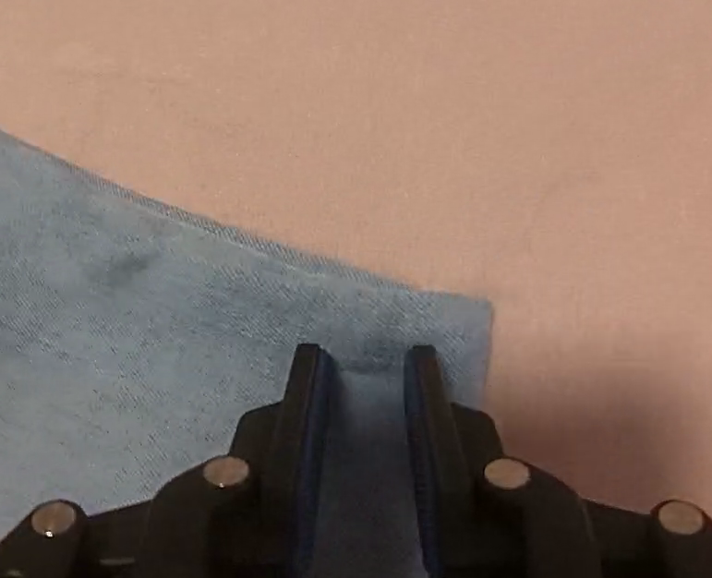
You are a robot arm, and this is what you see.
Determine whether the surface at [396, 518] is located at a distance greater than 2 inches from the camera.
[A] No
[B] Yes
[B]
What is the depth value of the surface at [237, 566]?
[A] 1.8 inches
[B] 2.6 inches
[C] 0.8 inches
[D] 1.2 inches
[B]
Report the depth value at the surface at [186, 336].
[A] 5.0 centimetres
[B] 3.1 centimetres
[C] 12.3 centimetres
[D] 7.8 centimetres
[C]
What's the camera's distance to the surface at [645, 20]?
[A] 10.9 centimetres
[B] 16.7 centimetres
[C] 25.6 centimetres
[B]
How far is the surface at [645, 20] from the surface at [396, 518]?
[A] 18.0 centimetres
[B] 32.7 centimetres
[A]
